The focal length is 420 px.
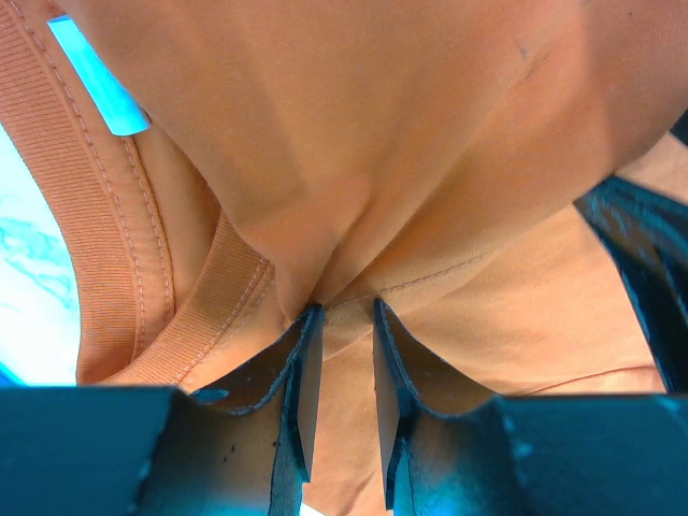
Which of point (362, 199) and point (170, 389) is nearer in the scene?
point (170, 389)

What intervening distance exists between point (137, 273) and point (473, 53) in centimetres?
11.3

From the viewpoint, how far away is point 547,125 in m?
0.12

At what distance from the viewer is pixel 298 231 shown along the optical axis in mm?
123

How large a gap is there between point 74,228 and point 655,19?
166 mm

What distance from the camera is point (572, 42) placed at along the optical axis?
10.8 centimetres

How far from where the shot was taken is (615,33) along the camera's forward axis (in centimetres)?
10.7

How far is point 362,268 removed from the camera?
13.4 cm

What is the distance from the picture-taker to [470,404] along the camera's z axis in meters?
0.07

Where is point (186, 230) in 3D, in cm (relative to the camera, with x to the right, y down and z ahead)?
(-4.9, -0.9, 12.6)

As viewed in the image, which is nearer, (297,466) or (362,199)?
(297,466)

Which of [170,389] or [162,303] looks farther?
[162,303]

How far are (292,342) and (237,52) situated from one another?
72 mm

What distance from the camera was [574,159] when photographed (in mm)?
116

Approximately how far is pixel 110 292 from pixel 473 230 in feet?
0.37

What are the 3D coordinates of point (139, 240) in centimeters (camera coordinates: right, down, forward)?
(-6.2, -0.6, 12.3)

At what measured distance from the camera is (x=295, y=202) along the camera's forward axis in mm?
121
